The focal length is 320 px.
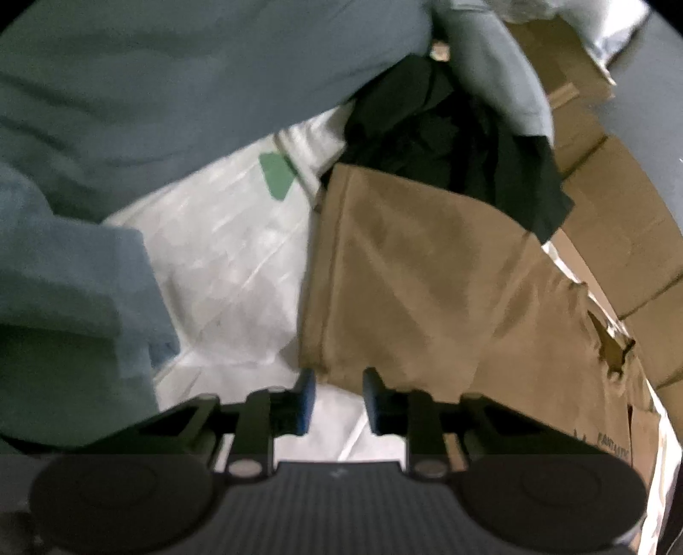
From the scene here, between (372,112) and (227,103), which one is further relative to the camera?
(372,112)

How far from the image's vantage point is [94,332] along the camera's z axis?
0.121 meters

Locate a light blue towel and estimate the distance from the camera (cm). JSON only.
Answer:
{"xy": [73, 278], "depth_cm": 10.9}

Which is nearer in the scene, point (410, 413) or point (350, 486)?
point (350, 486)

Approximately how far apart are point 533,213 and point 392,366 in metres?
0.223

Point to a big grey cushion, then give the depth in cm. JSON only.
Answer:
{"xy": [171, 86], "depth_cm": 15.7}

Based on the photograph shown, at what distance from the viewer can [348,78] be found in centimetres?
24.0

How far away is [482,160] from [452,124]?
5.4 centimetres

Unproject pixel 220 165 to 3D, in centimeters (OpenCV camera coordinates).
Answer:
(-11.0, -12.3, 25.5)

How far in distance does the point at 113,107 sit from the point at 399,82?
247 mm

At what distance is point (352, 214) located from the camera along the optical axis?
25.2 centimetres

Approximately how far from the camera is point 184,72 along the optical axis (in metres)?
0.156

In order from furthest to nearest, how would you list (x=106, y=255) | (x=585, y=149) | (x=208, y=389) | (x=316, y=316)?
(x=585, y=149) > (x=316, y=316) > (x=208, y=389) > (x=106, y=255)

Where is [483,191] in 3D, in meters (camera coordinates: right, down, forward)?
(0.136, -0.101, 0.263)

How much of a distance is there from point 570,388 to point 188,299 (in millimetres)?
396

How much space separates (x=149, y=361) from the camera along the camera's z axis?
15.8 cm

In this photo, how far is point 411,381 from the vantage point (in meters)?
0.215

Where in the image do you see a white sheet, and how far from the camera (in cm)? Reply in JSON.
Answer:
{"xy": [231, 265], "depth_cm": 22.3}

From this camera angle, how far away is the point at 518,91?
0.236 m

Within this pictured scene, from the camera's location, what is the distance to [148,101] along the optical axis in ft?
0.503
